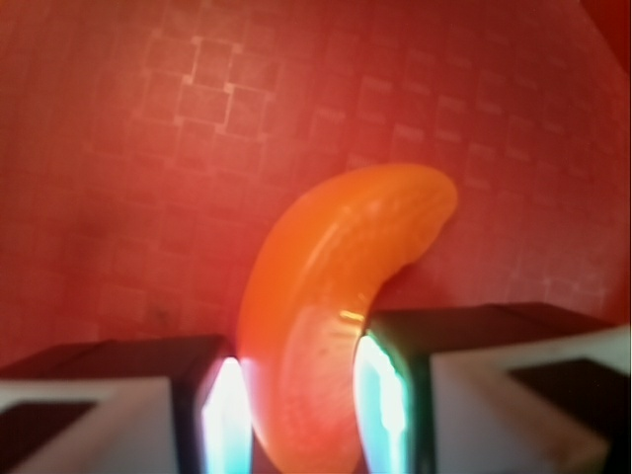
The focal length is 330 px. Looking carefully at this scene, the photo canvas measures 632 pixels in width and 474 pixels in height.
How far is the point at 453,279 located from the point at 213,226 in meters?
0.051

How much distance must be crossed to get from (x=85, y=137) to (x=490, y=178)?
84 millimetres

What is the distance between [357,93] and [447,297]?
0.047 meters

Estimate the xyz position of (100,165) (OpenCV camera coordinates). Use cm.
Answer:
(-3.9, -1.5, 6.2)

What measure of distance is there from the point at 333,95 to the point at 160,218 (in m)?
0.043

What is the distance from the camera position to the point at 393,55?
2.66 inches

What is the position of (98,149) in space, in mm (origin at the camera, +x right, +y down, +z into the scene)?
(-39, -18, 62)

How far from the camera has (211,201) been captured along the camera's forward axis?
6.4 centimetres

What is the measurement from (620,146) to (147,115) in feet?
0.366

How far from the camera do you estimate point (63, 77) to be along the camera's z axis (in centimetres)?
6.1

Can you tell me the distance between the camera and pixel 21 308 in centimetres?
6.0

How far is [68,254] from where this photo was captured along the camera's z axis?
6.1 centimetres

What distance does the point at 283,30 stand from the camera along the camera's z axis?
0.066 meters

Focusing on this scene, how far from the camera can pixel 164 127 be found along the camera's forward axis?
6.3cm

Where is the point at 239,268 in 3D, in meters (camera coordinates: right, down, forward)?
(-0.012, 0.005, 0.064)

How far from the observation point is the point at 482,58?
7.0 cm

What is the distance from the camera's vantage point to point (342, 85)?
0.218 feet

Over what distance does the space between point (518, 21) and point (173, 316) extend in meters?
0.103
